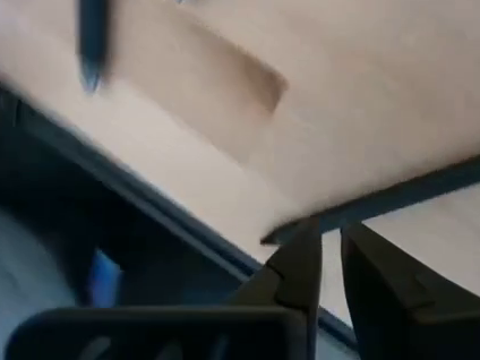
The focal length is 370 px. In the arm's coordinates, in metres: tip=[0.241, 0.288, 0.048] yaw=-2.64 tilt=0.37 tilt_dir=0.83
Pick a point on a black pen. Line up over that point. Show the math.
Black pen: at (94, 61)
Going straight down, the gripper lands at: (362, 161)
Offset right in the picture ≈ -0.132 m
Offset up in the picture ≈ 0.032 m
Picture right, in the arm's axes = (cos(yaw), sin(yaw)) = (cos(-2.64), sin(-2.64)) = (-0.877, -0.481)
Picture up, in the arm's axes = (-sin(yaw), cos(yaw)) = (0.481, -0.877)
Move = offset right × picture right + offset up × picture up = -0.132 × (-0.877, -0.481) + 0.032 × (0.481, -0.877) = (0.131, 0.035) m
Target = tip + move = (0.241, 0.288) + (0.131, 0.035) = (0.372, 0.323) m
Distance to move = √(0.131² + 0.035²) = 0.136 m
Already lined up (within 0.02 m)? 0.136 ≥ 0.02, so no
